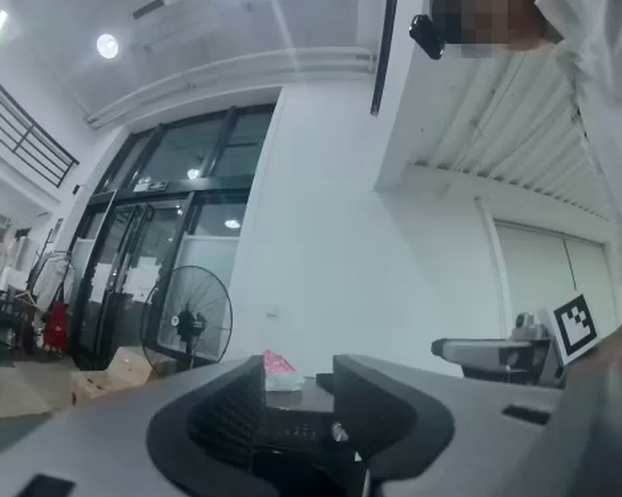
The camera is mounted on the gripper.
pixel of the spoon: Not in frame.
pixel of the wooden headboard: Not in frame.
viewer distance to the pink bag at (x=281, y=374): 0.72 metres.
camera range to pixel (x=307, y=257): 1.62 metres.
